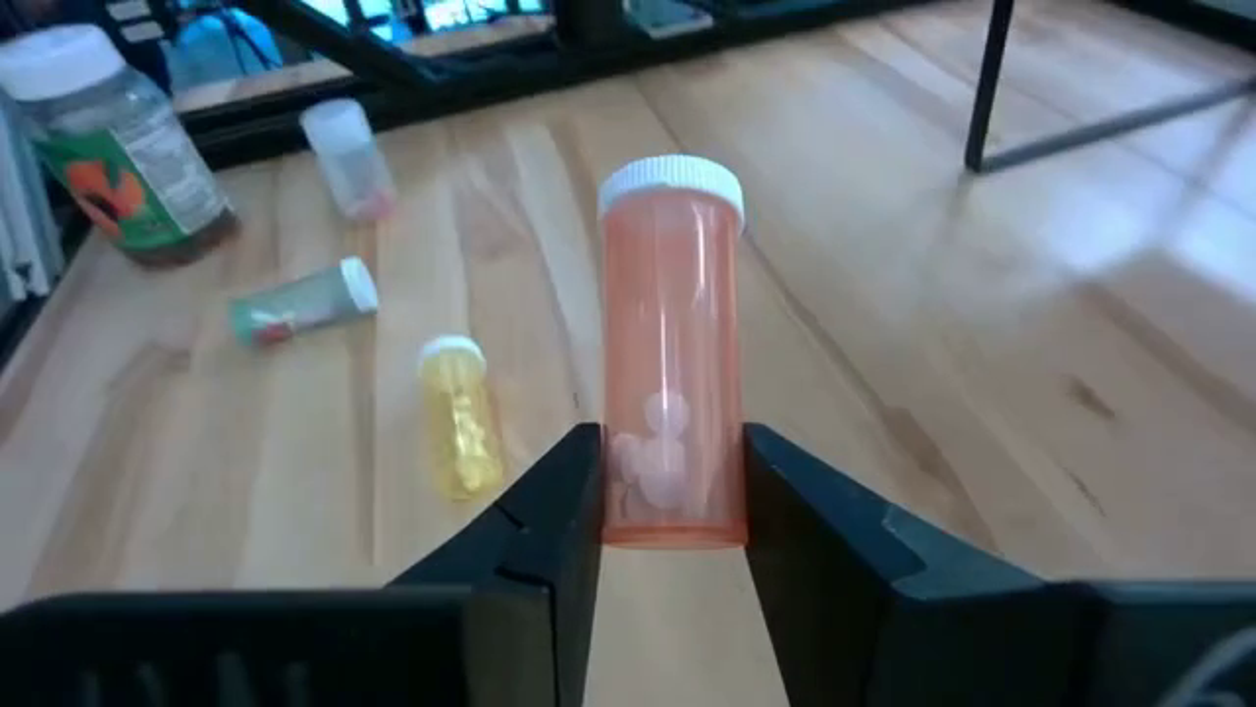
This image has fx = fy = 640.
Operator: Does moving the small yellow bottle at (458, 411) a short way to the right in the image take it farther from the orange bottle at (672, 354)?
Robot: no
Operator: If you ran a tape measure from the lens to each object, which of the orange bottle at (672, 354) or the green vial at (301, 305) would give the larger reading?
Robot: the green vial
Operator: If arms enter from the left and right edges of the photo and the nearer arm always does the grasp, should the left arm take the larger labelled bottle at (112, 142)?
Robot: yes
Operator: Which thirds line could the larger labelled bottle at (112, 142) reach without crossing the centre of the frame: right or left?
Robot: left
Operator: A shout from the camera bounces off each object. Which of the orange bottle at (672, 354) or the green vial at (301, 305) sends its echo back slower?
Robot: the green vial
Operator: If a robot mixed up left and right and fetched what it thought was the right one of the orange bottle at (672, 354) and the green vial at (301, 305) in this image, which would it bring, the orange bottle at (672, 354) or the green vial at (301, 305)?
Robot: the green vial
